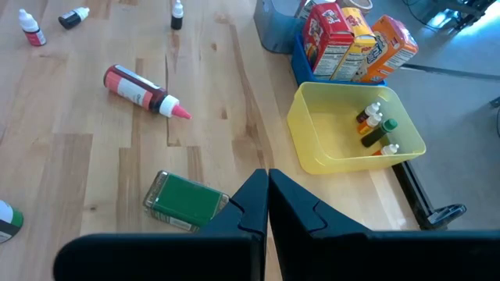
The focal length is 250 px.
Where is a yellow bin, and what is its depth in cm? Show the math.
Position in the image: (329, 104)
Endpoints: (291, 130), (410, 119)
Apparent span = √((410 - 291)² + (130 - 119)²) = 120 px
Physical span ≈ 19.1 cm
Distance = focal length × physical span / apparent span = 250 × 19.1 / 120 = 39.8 cm
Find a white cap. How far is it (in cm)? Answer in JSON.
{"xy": [177, 12], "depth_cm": 41.7}
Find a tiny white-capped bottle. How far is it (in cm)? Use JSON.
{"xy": [33, 33], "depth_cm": 33.4}
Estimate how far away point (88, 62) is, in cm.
35.7
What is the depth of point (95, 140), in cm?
30.7
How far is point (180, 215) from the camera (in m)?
0.251
